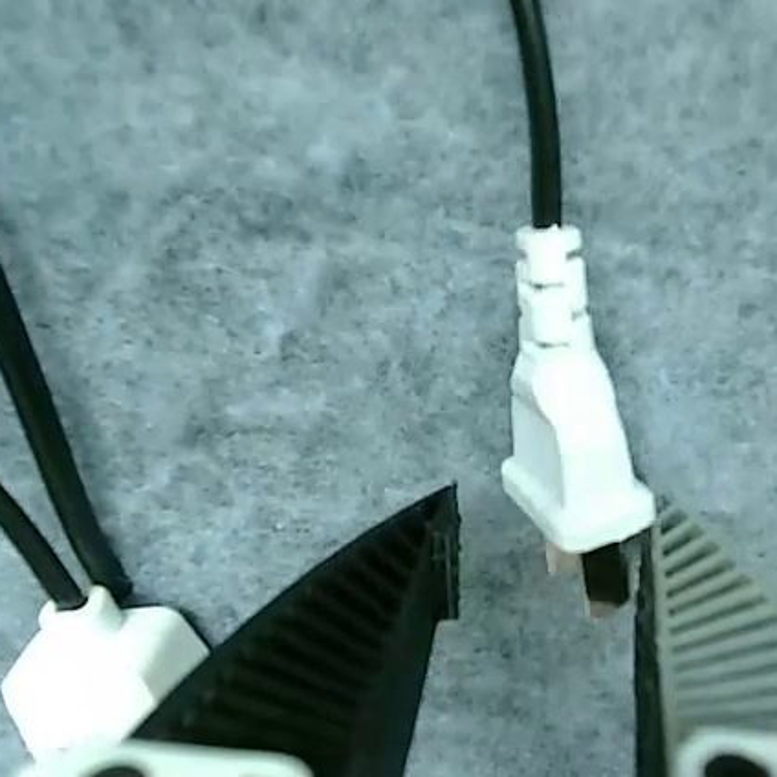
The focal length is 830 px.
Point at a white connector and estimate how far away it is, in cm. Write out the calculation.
Location: (569, 477)
Edges: (516, 268), (594, 549)
Size in pixels = sqrt((594 - 516)^2 + (549 - 268)^2) = 292 px
Actual size: about 4.1 cm
Depth = focal length * actual size / size in pixels = 830 * 4.1 / 292 = 11.7 cm
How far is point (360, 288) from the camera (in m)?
0.128
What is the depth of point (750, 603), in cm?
10.2
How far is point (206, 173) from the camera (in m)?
0.122
